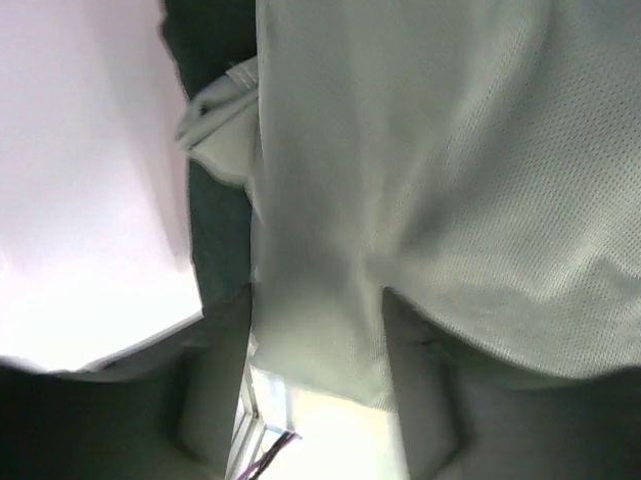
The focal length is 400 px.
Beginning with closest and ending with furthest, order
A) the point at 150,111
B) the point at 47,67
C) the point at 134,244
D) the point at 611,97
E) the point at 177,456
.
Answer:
the point at 177,456, the point at 611,97, the point at 47,67, the point at 150,111, the point at 134,244

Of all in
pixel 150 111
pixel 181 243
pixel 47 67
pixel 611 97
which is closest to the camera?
pixel 611 97

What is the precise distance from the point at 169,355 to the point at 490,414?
0.194ft

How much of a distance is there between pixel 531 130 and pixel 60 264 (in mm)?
182

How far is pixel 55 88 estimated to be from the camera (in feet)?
0.45

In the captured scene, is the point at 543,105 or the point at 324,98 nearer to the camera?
the point at 543,105

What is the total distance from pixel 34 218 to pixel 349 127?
0.392 feet

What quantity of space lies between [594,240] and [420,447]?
86 mm

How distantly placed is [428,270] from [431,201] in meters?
0.03

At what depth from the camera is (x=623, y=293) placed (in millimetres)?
135

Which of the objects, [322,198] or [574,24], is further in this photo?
[322,198]

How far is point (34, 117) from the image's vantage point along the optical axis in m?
0.13

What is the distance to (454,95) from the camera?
4.75 inches

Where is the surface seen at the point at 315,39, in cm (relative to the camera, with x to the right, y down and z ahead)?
(-0.2, -6.4, 12.6)

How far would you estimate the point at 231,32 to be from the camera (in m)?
0.14

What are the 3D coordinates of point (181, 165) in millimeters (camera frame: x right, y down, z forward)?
(-72, -39, 208)

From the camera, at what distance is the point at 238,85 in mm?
141

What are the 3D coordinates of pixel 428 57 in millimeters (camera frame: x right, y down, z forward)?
(33, -55, 120)

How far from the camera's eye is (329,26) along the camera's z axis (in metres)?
0.12

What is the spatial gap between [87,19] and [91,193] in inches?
2.56

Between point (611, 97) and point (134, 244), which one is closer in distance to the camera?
point (611, 97)

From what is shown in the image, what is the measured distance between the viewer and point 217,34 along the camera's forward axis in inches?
5.40

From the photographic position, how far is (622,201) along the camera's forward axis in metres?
0.11
